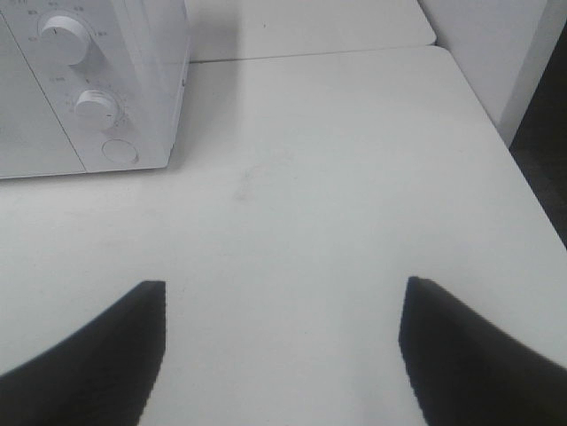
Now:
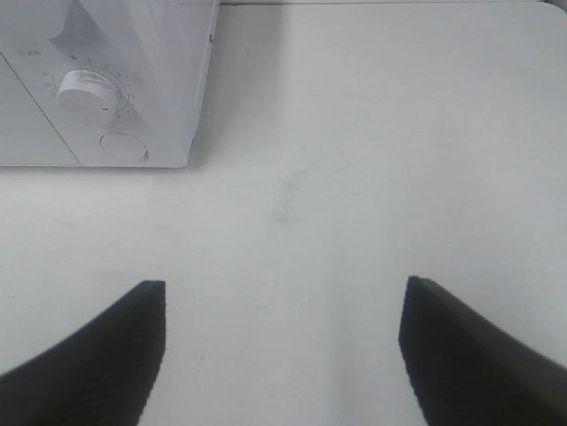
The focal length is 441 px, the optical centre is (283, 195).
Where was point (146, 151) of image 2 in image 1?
[137, 154]
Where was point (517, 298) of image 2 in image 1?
[412, 234]
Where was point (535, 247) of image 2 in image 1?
[425, 202]
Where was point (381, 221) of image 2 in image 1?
[314, 194]
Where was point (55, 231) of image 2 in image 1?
[66, 220]
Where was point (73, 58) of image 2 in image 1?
[87, 81]
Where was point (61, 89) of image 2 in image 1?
[78, 102]
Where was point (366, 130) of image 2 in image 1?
[302, 137]
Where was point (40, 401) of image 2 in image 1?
on the gripper
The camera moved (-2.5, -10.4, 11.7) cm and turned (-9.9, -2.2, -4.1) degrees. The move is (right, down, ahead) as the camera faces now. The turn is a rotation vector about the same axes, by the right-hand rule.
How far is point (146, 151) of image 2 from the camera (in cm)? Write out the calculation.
Match in image 1: (137, 154)
Lens distortion: small
Without the rotation = (137, 154) rotated by (9.9, 2.2, 4.1) degrees = (157, 66)
Parallax in y = 66 - 151 = -85 px
Pixels from centre = 66 - 195 = -129 px
Depth = (focal length · move down - pixels from centre · move ahead) / parallax = (441 · (-10.4) - (-129) · 11.7) / (-85) = (-4586.4 - (-1509.3)) / (-85) = -3077.1 / (-85) = 36.2 cm
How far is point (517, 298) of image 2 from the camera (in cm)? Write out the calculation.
Match in image 1: (412, 234)
Lens distortion: small
Without the rotation = (412, 234) rotated by (9.9, 2.2, 4.1) degrees = (430, 168)
Parallax in y = 168 - 298 = -130 px
Pixels from centre = 168 - 195 = -27 px
Depth = (focal length · move down - pixels from centre · move ahead) / parallax = (441 · (-10.4) - (-27) · 11.7) / (-130) = (-4586.4 - (-315.9)) / (-130) = -4270.5 / (-130) = 32.9 cm
